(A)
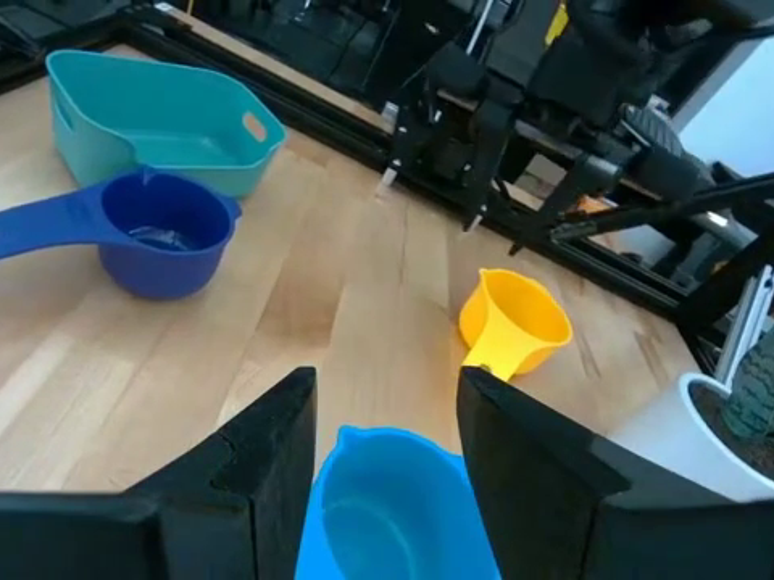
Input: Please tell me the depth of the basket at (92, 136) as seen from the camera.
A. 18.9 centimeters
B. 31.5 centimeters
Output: B. 31.5 centimeters
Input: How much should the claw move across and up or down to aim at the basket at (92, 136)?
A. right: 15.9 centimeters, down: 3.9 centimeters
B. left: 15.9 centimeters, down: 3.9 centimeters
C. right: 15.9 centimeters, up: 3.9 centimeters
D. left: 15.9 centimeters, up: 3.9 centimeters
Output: D. left: 15.9 centimeters, up: 3.9 centimeters
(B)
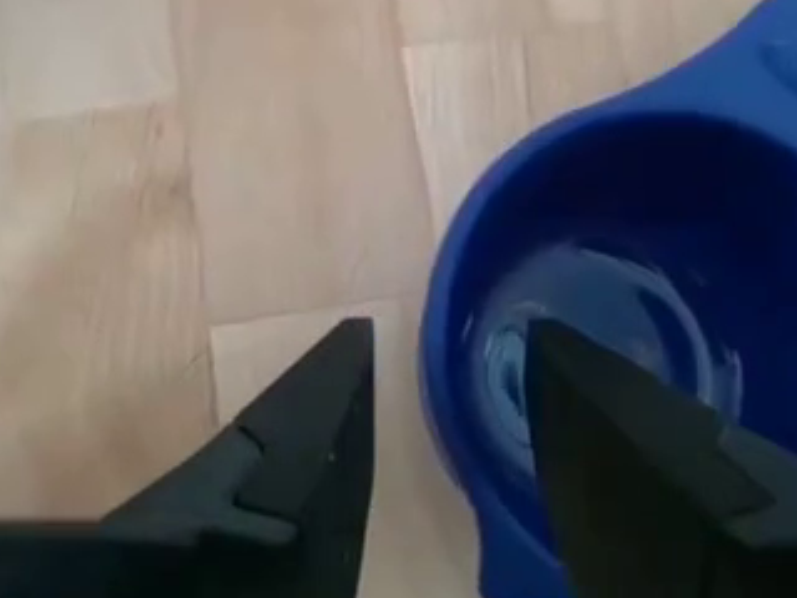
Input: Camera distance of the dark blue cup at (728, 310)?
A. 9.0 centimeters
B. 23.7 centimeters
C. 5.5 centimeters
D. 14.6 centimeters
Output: D. 14.6 centimeters
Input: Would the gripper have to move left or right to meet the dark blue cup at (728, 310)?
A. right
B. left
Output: A. right
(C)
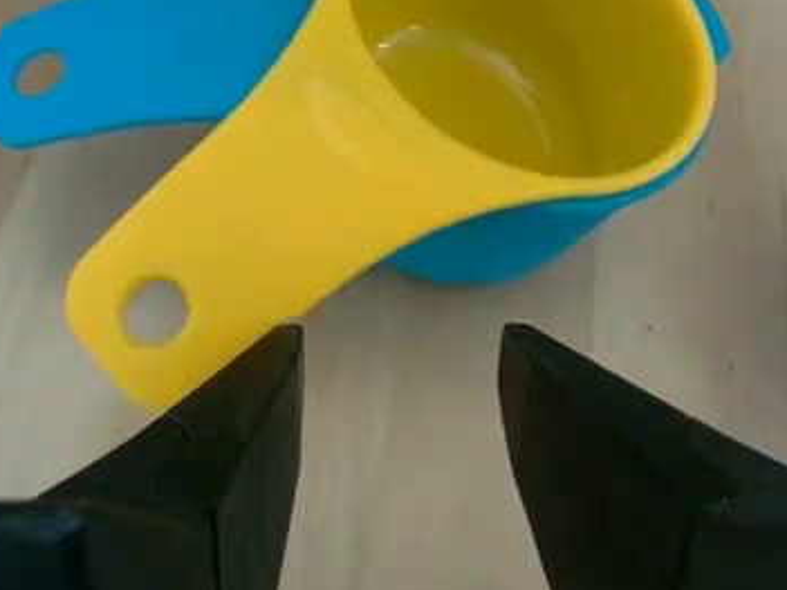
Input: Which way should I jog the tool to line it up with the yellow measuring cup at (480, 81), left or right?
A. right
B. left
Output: A. right
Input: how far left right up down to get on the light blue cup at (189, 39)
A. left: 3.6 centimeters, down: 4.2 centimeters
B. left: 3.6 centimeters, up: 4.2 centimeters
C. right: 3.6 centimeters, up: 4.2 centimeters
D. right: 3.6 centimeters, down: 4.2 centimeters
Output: B. left: 3.6 centimeters, up: 4.2 centimeters
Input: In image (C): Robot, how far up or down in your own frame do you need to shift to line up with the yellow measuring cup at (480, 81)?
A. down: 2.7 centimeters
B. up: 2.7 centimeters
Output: B. up: 2.7 centimeters
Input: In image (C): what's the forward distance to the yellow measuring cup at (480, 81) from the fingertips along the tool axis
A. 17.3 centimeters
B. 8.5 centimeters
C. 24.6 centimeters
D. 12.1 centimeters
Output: B. 8.5 centimeters
